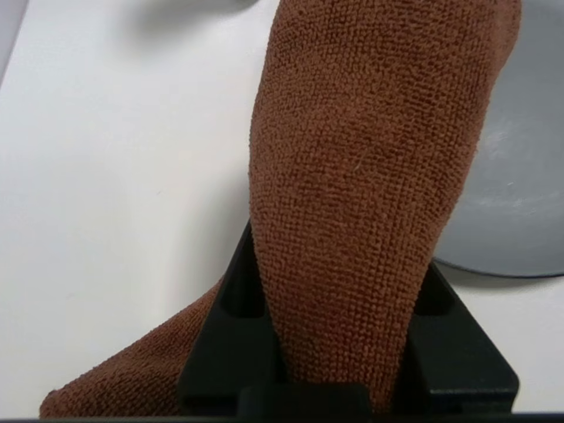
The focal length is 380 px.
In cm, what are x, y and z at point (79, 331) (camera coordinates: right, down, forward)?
(-13.1, 7.7, 24.5)

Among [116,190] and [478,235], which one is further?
[116,190]

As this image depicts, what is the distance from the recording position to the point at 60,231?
25.9cm

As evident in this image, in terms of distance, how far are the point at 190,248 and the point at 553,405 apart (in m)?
0.224

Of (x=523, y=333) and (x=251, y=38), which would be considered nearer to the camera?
(x=523, y=333)

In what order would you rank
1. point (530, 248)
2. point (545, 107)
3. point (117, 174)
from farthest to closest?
point (117, 174)
point (545, 107)
point (530, 248)

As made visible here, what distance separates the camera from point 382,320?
0.070 metres

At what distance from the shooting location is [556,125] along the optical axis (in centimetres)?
22.2

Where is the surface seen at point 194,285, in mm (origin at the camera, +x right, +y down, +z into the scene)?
(-55, 46, 239)

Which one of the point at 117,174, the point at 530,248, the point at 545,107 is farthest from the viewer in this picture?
the point at 117,174

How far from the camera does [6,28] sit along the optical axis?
289 millimetres

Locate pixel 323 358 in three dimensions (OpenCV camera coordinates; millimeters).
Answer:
(8, 28, 71)

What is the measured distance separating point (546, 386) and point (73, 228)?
11.86 inches

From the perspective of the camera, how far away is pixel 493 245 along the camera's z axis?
0.682ft

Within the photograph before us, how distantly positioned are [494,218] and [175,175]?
0.199 meters

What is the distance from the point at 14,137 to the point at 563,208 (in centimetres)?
36.3

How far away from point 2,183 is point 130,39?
5.43 inches

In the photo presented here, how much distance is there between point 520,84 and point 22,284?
348 mm

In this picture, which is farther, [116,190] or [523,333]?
[116,190]

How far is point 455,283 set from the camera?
217 mm

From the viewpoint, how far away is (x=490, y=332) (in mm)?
210

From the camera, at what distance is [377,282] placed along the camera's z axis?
70 mm

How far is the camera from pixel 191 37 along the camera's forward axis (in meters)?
0.270
